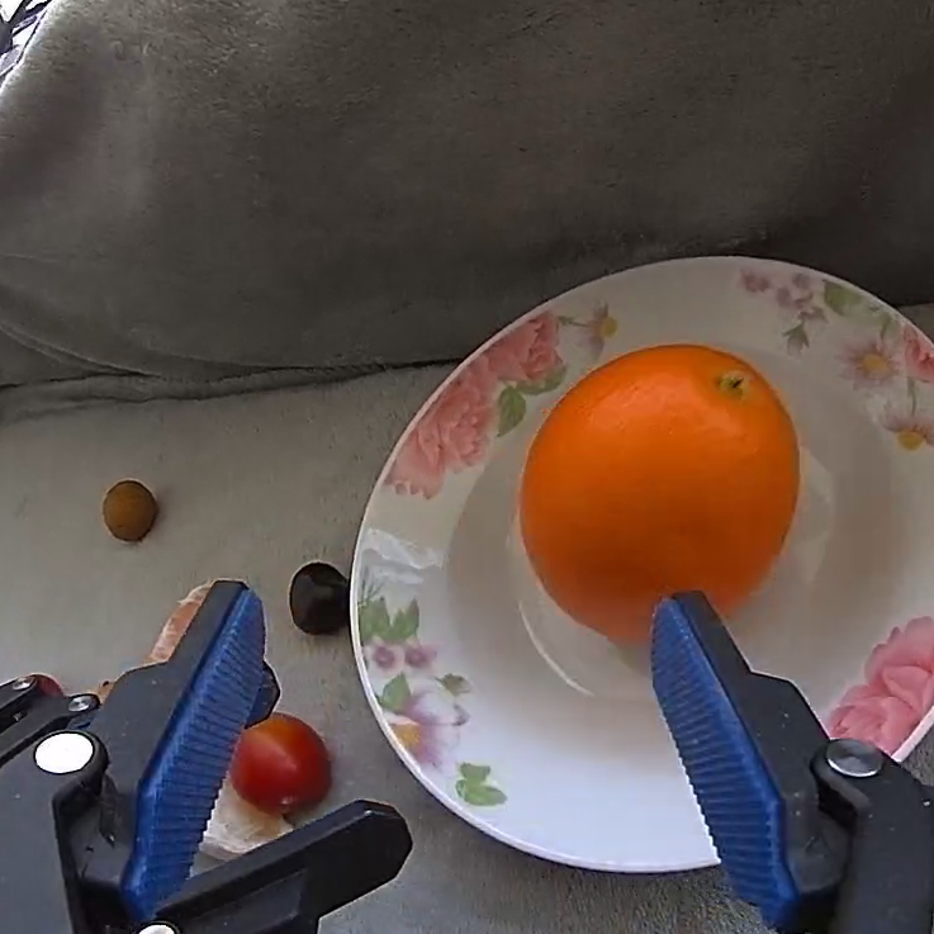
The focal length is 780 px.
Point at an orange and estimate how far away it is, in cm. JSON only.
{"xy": [659, 479], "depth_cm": 16.3}
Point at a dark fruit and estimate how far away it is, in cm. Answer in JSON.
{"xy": [314, 588], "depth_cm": 25.0}
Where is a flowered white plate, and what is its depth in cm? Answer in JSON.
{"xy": [532, 725], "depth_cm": 19.0}
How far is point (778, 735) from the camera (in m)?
0.078
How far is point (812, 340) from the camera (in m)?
0.209
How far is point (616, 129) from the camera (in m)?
0.208
